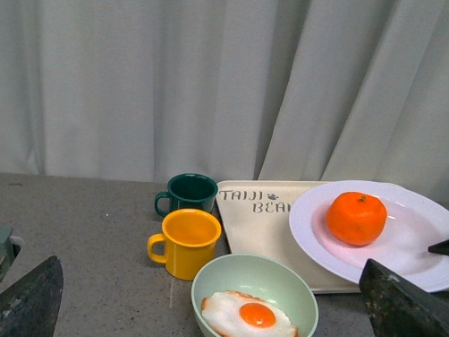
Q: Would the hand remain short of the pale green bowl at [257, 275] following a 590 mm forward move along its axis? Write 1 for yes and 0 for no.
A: 0
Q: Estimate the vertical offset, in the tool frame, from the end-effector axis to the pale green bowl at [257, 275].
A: The TCP, moving up or down in the end effector's frame to center on the pale green bowl at [257, 275], needs to go 8.9 in down.
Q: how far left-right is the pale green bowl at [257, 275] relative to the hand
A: Roughly 3.5 in right for the pale green bowl at [257, 275].
